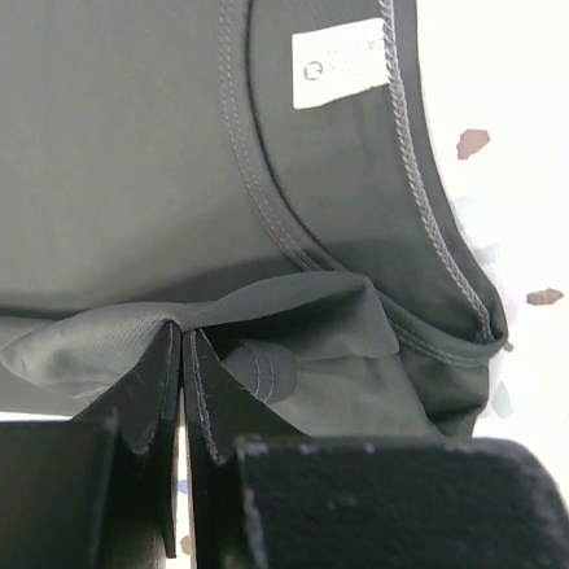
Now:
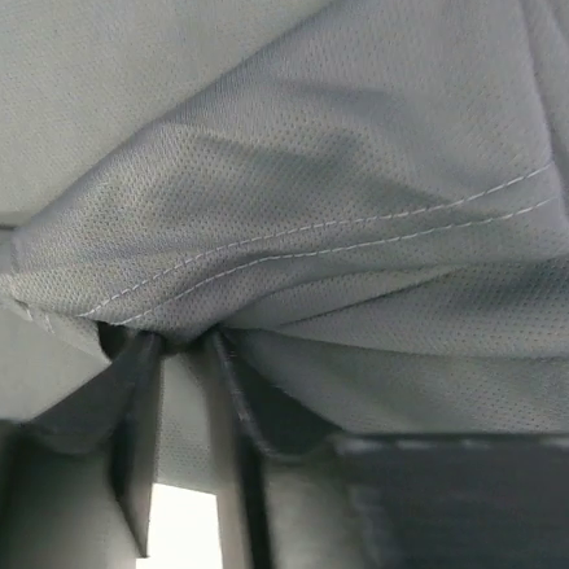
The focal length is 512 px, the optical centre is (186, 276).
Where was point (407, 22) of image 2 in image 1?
[186, 71]
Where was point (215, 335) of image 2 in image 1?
on the gripper
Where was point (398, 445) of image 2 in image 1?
on the gripper
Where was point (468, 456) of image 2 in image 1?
on the gripper
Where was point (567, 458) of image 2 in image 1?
on the gripper
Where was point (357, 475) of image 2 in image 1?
on the gripper
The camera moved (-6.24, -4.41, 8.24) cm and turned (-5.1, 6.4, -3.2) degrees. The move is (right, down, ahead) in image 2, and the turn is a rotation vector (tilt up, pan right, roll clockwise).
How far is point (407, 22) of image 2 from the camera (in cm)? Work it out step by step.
In image 1: (186, 71)
Lens distortion: small
With the camera's turn undone = (186, 71) rotated by (5.1, -6.4, 3.2) degrees = (141, 13)
Disparity in x = 141 − 407 = -266 px
Pixels from centre = 141 − 186 = -45 px
Depth = (focal length × move right − pixels from centre × move ahead) / disparity = (512 × (-6.24) − (-45) × 8.24) / (-266) = (-3194.88 − (-370.8)) / (-266) = -2824.08 / (-266) = 10.6 cm
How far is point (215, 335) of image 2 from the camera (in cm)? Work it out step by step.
In image 1: it moves with the camera, so can't triangulate
Depth by eye ≈ 13.1 cm
